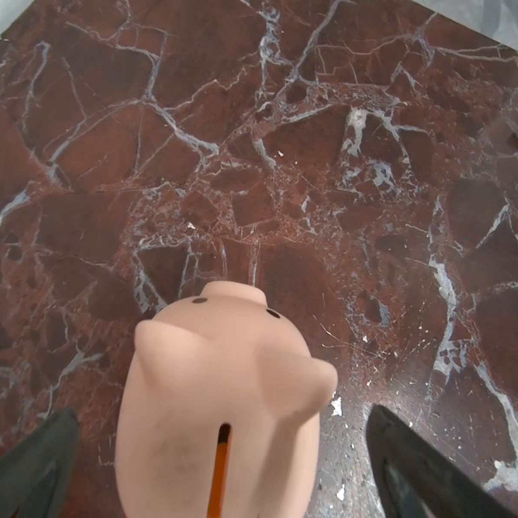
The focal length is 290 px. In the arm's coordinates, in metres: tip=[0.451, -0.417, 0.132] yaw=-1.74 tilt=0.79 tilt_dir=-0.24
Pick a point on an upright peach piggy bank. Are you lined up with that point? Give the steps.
Upright peach piggy bank: pixel (220, 404)
Where the gripper would land if lowered vertically: (218, 414)
Error right in the picture: about 0.000 m
Error up in the picture: about 0.003 m
Picture right, in the arm's axes = (cos(yaw), sin(yaw)) = (cos(-1.74), sin(-1.74)) = (-0.168, -0.986)
Picture up, in the arm's axes = (-sin(yaw), cos(yaw)) = (0.986, -0.168)
Move = error right * picture right + error up * picture up = 0.000 * (-0.168, -0.986) + 0.003 * (0.986, -0.168) = (0.003, -0.001) m
New position = tip + move = (0.451, -0.417) + (0.003, -0.001) = (0.454, -0.418) m
Length of the move = sqrt(0.003^2 + (-0.001)^2) = 0.003 m
Lined up (within 0.02 m)? 0.003 < 0.02, so yes
